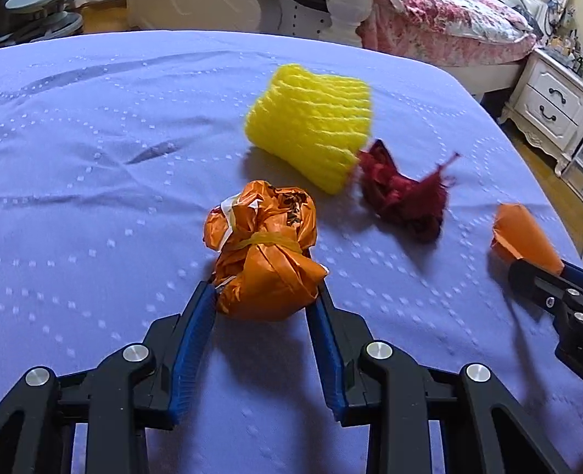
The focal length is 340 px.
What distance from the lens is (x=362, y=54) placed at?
33.8 centimetres

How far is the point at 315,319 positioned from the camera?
104 millimetres

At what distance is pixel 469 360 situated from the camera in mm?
139

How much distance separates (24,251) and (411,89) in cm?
34.5

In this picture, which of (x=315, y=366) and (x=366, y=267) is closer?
(x=315, y=366)

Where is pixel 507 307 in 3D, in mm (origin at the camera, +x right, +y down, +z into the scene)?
(124, 42, 161)

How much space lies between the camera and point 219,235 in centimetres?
11.9

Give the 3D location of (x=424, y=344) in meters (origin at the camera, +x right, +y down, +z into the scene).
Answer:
(0.062, 0.050, 0.142)

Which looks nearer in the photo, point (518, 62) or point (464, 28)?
point (464, 28)

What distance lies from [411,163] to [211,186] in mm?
139

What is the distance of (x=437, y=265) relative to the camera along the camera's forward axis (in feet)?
0.563

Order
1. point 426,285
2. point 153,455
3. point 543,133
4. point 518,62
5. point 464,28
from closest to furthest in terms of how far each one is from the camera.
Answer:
point 153,455
point 426,285
point 464,28
point 518,62
point 543,133

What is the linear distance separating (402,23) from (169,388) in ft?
2.817

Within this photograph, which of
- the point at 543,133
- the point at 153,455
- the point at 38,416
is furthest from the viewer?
the point at 543,133

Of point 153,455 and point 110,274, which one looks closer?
point 153,455

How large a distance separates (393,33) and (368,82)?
0.529 metres

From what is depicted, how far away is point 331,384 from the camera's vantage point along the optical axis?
3.09 inches

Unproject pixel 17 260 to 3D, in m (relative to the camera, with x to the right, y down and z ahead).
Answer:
(-0.131, 0.015, 0.123)

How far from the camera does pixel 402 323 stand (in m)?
0.147

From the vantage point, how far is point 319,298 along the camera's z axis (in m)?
0.107

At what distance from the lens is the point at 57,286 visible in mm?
123

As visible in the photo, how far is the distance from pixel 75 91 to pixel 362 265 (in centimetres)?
25.0

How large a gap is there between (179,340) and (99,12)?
284.3 centimetres
